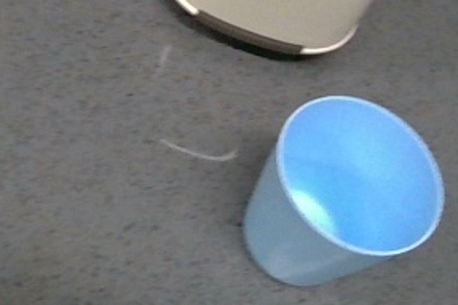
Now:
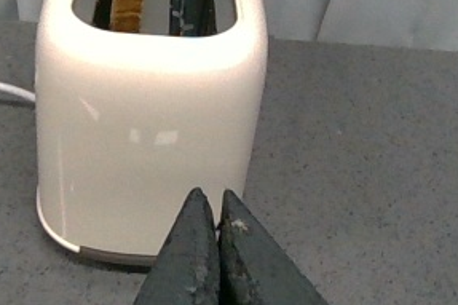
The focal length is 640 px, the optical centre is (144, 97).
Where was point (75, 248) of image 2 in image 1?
[193, 10]
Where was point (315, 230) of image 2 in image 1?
[420, 60]
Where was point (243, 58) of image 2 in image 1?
out of view
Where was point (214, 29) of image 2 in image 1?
out of view
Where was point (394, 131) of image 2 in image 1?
out of view
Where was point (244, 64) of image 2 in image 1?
out of view
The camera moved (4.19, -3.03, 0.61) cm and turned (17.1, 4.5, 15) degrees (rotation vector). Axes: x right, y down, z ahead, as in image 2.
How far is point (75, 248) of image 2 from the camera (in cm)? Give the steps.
Match in image 1: (193, 10)
Lens distortion: small
Corrected for the turn = (193, 10) rotated by (-17.1, -4.5, -15) degrees = (144, 197)
Disparity in x = 144 - 75 = 69 px
Pixels from centre = 144 - 144 = 0 px
Depth = (focal length * move right - pixels from centre * move ahead) / disparity = (640 * 4.19 - 0 * 0.61) / 69 = (2681.6 - 0) / 69 = 2681.6 / 69 = 38.9 cm
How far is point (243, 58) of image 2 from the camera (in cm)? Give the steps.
Match in image 1: out of view, so can't triangulate
Depth ~ 32.6 cm
